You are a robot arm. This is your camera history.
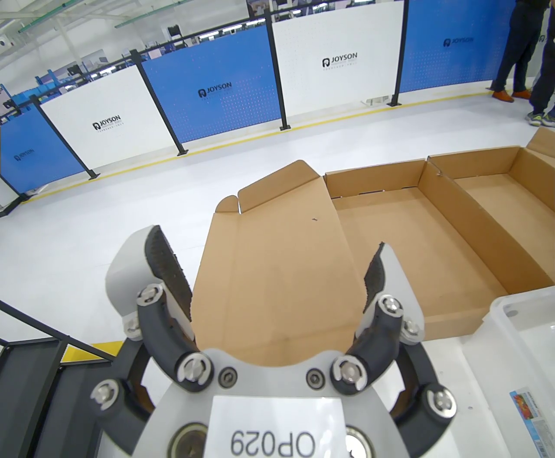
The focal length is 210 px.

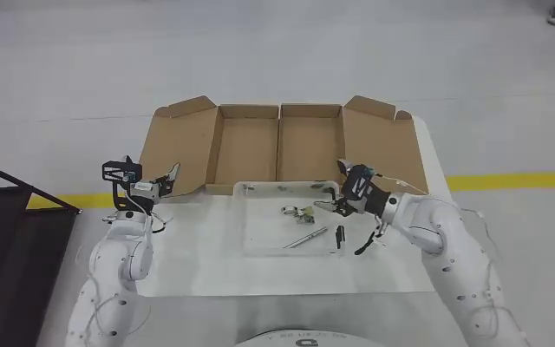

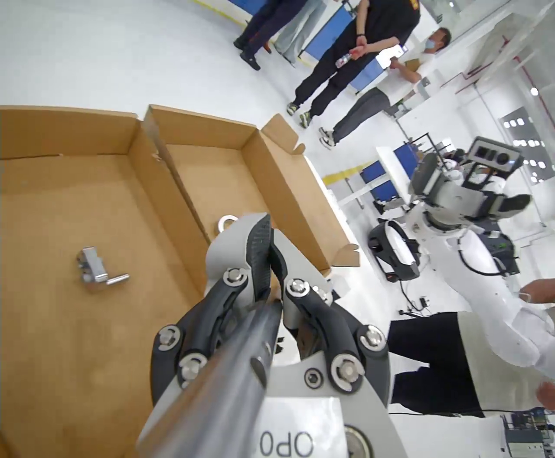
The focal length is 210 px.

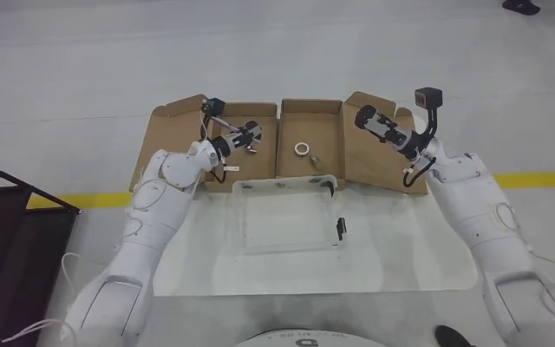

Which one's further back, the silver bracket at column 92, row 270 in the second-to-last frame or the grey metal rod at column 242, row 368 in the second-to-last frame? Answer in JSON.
{"estimate": "silver bracket"}
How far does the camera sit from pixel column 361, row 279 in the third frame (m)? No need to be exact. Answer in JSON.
{"estimate_m": 0.6}
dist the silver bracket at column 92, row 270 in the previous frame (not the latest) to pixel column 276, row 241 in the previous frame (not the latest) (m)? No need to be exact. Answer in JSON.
{"estimate_m": 0.2}
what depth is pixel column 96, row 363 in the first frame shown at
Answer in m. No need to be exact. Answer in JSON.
{"estimate_m": 1.0}
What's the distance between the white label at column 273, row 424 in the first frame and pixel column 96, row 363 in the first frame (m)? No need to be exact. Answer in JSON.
{"estimate_m": 1.4}
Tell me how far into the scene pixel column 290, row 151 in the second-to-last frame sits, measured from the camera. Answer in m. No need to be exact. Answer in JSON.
{"estimate_m": 0.6}
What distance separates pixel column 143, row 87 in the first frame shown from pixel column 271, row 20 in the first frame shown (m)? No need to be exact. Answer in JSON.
{"estimate_m": 1.7}
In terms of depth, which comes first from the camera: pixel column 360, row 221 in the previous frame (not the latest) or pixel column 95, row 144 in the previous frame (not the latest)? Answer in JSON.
{"estimate": "pixel column 95, row 144 in the previous frame (not the latest)"}
